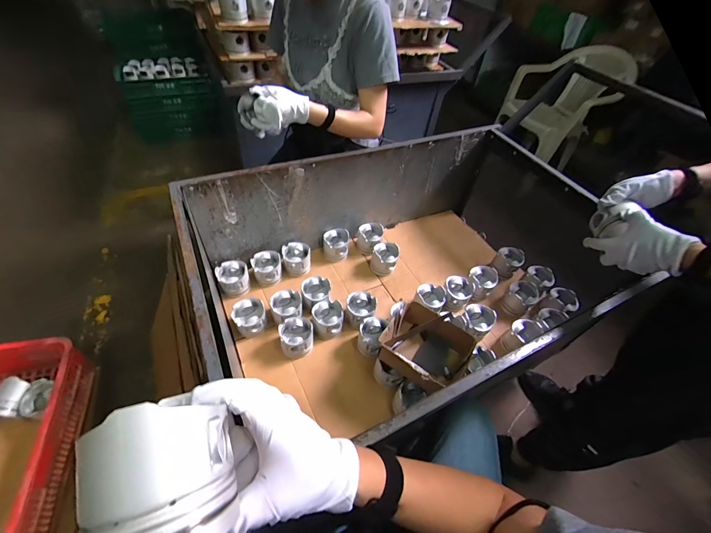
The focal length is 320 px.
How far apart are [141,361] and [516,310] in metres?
1.310

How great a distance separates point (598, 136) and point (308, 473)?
2021 mm

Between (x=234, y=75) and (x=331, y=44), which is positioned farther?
(x=234, y=75)

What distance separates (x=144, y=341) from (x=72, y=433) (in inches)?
15.19

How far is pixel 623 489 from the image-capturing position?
1083 millimetres

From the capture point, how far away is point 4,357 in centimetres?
87.1

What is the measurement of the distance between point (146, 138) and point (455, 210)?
1.904 m

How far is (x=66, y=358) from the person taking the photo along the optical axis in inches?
33.91

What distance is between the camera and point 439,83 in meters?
1.448

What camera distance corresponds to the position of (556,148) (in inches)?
67.97

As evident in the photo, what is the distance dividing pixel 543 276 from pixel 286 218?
88.3cm

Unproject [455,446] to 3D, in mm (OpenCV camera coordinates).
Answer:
(189, 342, 605)

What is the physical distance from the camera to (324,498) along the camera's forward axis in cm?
26.7

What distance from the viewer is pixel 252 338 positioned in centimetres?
94.9

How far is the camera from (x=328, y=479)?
26.7cm

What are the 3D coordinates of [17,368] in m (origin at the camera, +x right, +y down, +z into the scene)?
(-0.982, 0.298, 0.925)

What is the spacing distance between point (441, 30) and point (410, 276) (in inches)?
42.35

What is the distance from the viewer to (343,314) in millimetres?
957

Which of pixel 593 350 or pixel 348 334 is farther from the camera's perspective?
pixel 593 350

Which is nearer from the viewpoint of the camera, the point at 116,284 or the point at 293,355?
the point at 293,355

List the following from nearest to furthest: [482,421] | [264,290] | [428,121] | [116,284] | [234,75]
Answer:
[482,421]
[264,290]
[234,75]
[116,284]
[428,121]

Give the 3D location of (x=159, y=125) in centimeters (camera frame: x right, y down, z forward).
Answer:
(-121.6, -87.4, 197.2)

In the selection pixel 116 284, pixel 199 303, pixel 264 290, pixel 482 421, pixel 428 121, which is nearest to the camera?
pixel 199 303
